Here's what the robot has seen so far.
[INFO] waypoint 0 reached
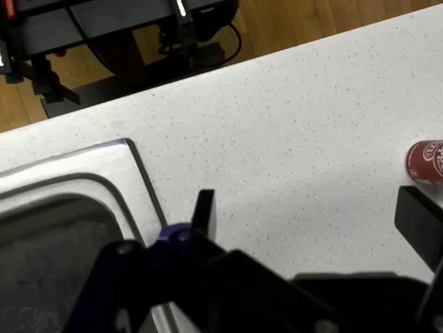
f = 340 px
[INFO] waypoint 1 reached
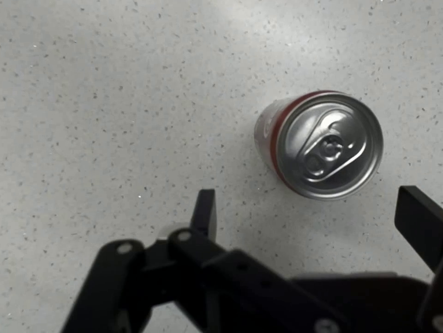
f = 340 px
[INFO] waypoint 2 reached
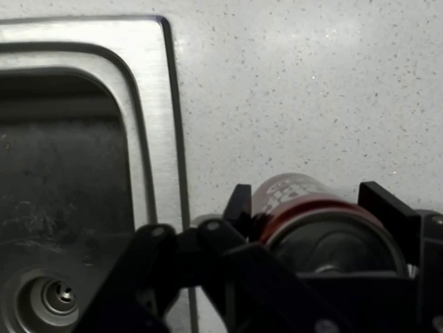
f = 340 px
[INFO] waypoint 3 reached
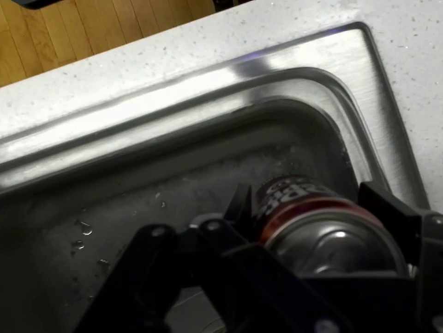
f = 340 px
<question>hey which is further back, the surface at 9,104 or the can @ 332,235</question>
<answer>The surface at 9,104.</answer>
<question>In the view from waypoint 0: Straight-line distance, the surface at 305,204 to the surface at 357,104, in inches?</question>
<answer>5.6 in.</answer>
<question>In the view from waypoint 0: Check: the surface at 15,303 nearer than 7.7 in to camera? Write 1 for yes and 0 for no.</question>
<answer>0</answer>
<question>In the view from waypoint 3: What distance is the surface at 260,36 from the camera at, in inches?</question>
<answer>11.0 in.</answer>
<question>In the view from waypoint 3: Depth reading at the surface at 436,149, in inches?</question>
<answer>10.8 in.</answer>
